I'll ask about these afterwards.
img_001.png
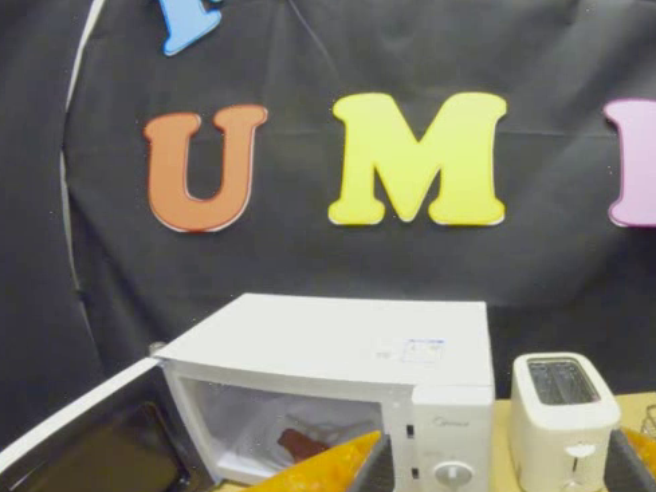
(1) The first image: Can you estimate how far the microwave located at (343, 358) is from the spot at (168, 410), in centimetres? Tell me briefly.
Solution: They're about 24.7 centimeters apart.
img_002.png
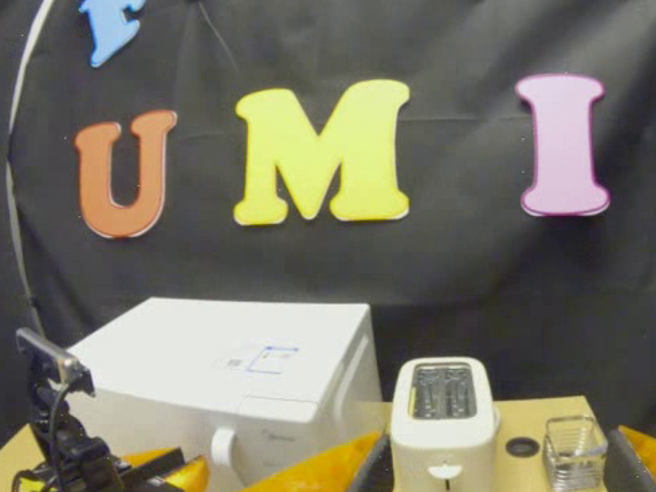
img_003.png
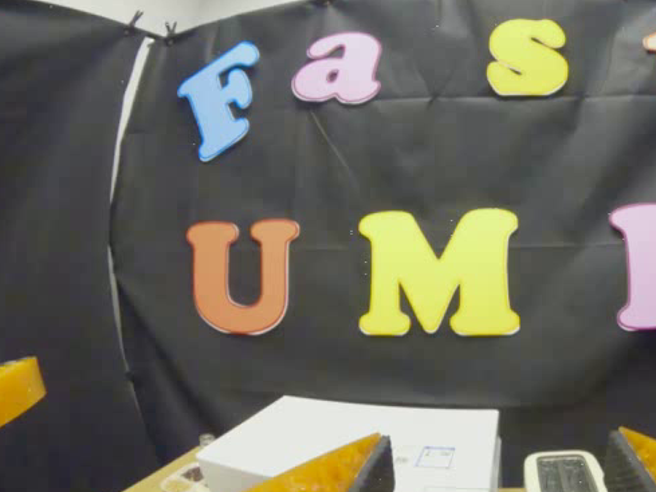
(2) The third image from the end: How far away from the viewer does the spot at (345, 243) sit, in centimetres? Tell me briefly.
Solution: The spot at (345, 243) sits about 87.3 centimeters away.
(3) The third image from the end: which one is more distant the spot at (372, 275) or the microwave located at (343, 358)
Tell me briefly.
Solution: The more distant is the spot at (372, 275).
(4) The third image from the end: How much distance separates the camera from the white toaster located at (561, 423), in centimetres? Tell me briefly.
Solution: I'd estimate 39.5 centimeters.
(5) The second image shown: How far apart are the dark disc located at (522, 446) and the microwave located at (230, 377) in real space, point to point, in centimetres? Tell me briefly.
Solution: I get 43.8 centimeters.
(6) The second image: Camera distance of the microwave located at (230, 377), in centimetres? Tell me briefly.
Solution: I'd say 44.4 centimeters.
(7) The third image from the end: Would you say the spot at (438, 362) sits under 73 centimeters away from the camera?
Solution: yes
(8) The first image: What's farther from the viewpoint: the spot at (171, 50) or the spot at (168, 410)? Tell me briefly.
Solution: The spot at (171, 50) sits farther back.
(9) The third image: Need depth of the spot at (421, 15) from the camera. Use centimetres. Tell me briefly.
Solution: Around 95.1 centimeters.
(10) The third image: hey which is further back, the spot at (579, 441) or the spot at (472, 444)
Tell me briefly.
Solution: The spot at (579, 441), by depth.
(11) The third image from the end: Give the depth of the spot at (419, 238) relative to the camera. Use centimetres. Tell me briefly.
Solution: 83.3 centimeters from the camera.
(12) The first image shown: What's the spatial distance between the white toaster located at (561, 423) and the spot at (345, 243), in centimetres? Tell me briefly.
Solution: approx 57.7 centimeters
